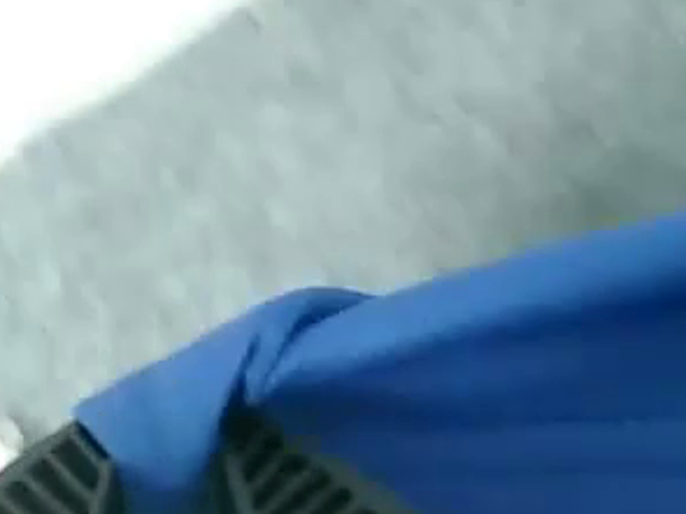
measured depth of pixel (482, 103):
320 millimeters
viewer distance to pixel (182, 489):
123 millimeters
sensor-to-pixel (112, 138) distance:
370 millimeters
3D dist pixel (110, 480) to pixel (482, 103):
227 millimeters
pixel (110, 480)/pixel (229, 182) closer to camera:
pixel (110, 480)
viewer distance to pixel (477, 96):
321 millimeters
depth to pixel (315, 240):
323 millimeters
